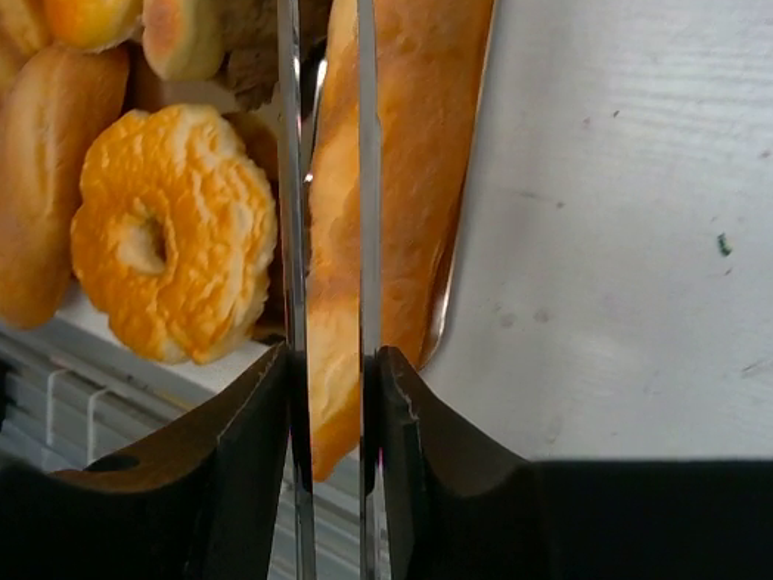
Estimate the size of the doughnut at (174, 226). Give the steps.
Physical span ≈ 13.6 cm
Edges: (152, 359), (195, 105)
Apparent span = √((195 − 152)² + (359 − 105)²) = 258 px
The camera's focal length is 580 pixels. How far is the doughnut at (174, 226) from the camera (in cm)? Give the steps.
Distance from the camera = focal length × physical span / apparent span = 580 × 13.6 / 258 = 30.6 cm
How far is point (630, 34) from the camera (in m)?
0.219
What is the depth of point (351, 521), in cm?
33.0
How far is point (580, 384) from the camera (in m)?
0.248
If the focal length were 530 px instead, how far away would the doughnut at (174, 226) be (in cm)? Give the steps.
Distance from the camera = focal length × physical span / apparent span = 530 × 13.6 / 258 = 27.9 cm
